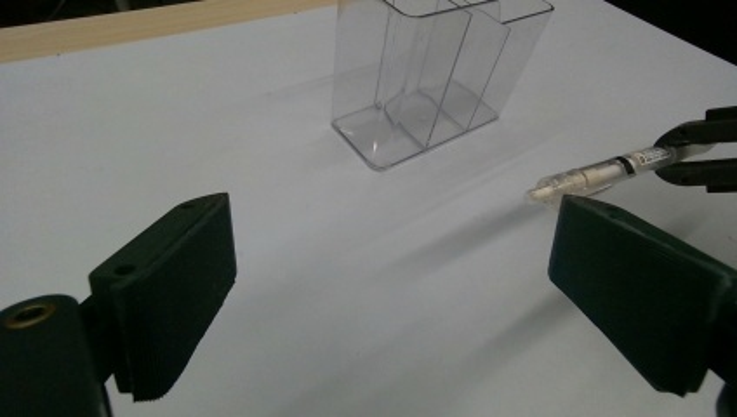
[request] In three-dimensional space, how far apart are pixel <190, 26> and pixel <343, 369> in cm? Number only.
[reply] 35.5
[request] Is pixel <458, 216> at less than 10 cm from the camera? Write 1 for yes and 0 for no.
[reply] 0
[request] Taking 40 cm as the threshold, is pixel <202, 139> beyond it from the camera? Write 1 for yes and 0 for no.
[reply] 0
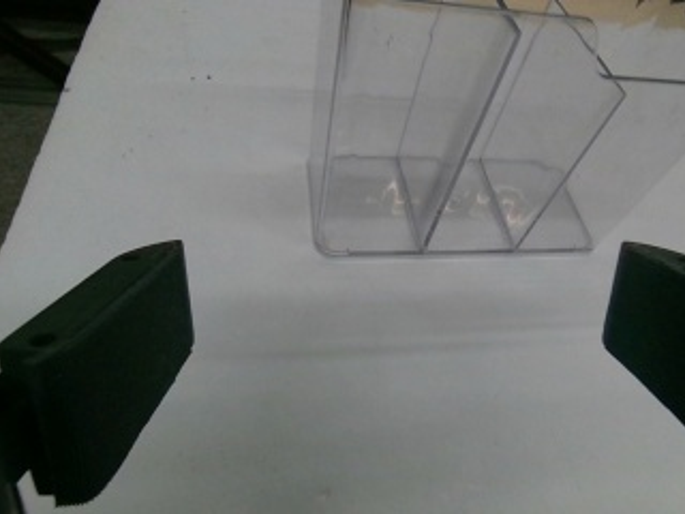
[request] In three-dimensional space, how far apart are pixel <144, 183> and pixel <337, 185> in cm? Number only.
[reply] 8.8
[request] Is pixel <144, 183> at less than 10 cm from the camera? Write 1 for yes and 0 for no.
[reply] 0
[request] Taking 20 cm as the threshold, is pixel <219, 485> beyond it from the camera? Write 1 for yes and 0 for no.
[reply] 0
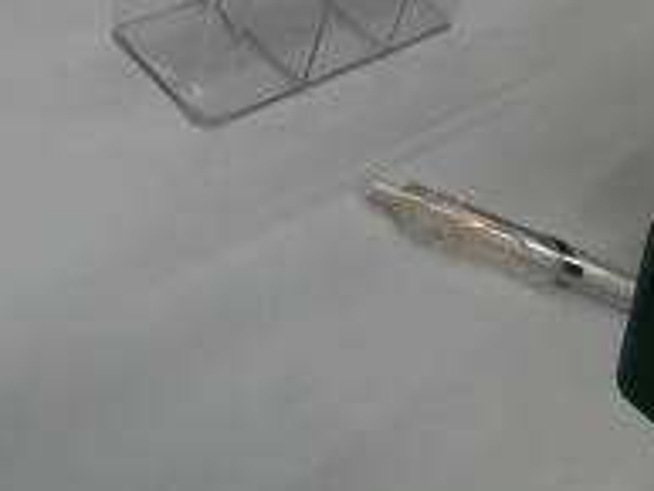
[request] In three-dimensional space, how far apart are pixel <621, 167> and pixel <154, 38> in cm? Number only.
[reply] 16.7
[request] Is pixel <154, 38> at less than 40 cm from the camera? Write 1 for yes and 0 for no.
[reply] 1
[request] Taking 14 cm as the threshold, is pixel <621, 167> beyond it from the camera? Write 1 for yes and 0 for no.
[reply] 1
